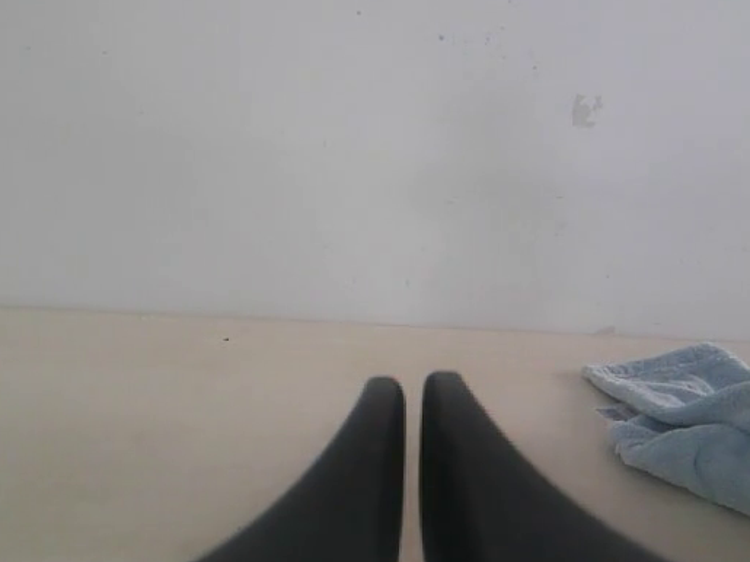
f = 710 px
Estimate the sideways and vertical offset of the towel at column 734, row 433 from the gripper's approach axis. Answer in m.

right by 0.207 / down by 0.192

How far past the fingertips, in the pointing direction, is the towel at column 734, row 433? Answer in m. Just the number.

0.300

